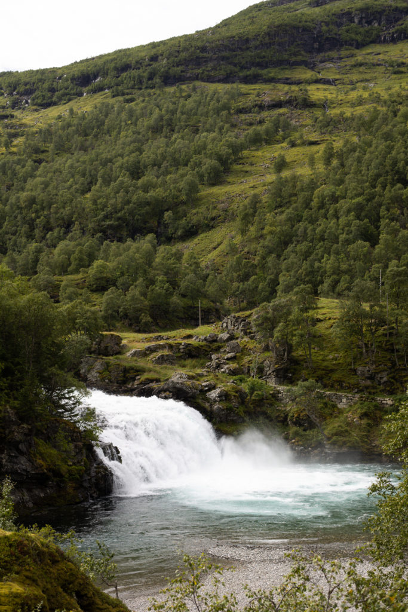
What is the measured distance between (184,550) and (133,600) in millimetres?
8235

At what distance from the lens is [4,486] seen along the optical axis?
21.9m

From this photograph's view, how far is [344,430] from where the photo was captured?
66.5m

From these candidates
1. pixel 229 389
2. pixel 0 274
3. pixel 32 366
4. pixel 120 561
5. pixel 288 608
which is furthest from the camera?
pixel 229 389

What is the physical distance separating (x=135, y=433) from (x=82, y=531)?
2087cm

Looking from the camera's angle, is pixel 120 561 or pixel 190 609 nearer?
pixel 190 609

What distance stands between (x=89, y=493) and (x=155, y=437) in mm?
13541

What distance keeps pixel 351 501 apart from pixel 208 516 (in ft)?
44.8

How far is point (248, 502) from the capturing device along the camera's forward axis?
145 ft

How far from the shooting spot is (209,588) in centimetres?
2402

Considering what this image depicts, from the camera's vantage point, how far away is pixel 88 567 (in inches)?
678

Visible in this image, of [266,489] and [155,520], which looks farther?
[266,489]

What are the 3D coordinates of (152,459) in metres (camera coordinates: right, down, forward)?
(-5.91, 17.49, 54.31)

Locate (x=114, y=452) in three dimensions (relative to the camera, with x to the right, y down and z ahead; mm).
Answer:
(-9411, 15402, 50156)

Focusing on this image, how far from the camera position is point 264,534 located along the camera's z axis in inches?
1329

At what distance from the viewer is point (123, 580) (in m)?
25.9

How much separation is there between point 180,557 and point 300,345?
50.6 m

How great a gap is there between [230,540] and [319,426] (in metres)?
38.3

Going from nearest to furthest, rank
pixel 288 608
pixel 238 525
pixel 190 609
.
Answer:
pixel 288 608 → pixel 190 609 → pixel 238 525

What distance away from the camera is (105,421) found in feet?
181

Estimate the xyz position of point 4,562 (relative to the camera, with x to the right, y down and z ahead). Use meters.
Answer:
(-5.04, 6.48, 12.05)

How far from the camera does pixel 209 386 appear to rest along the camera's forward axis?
7094 centimetres

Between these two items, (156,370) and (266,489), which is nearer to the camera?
(266,489)
